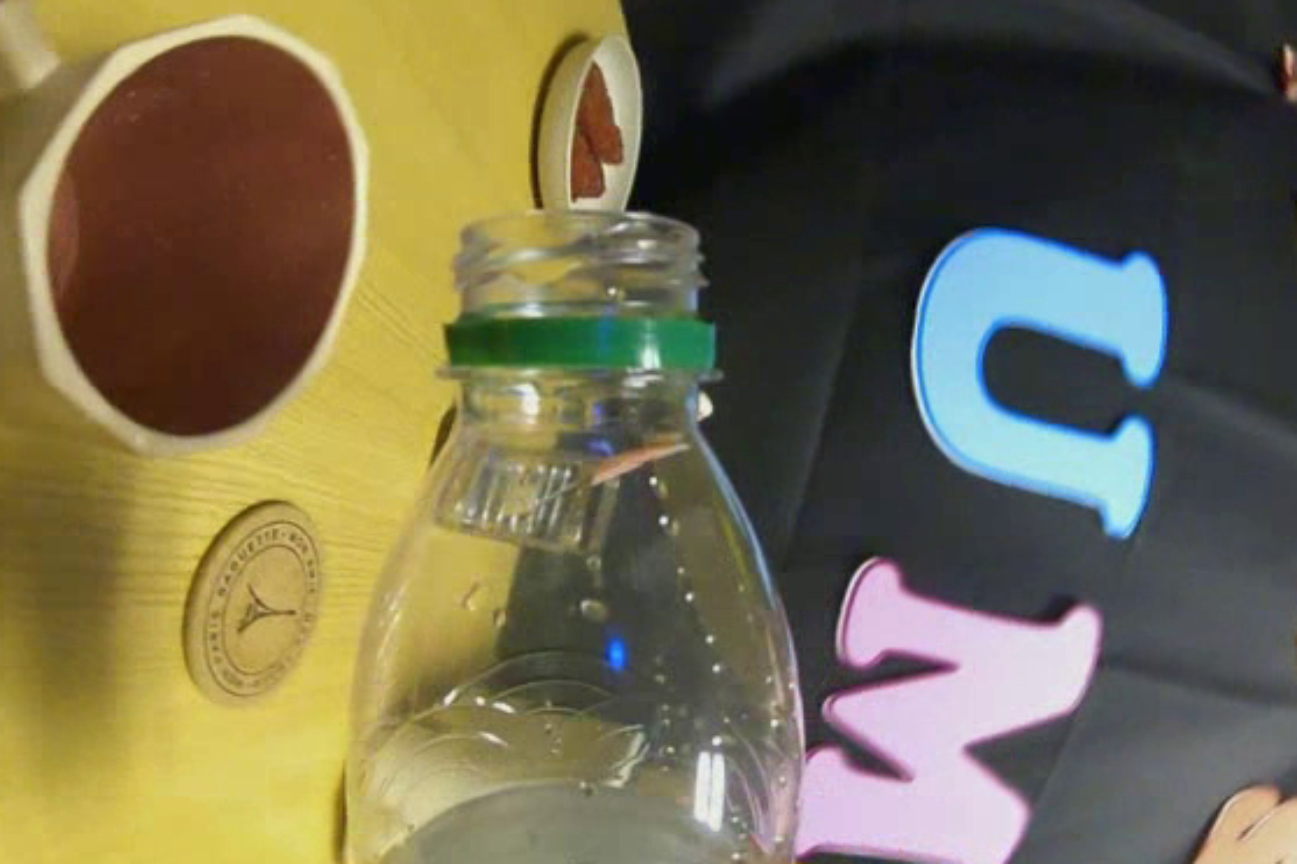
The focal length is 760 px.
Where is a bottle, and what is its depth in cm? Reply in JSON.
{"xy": [578, 676], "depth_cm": 8.5}
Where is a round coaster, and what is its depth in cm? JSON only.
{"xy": [238, 653], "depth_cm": 31.8}
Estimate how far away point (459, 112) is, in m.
0.403
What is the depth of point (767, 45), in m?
0.690
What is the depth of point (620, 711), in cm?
8.5
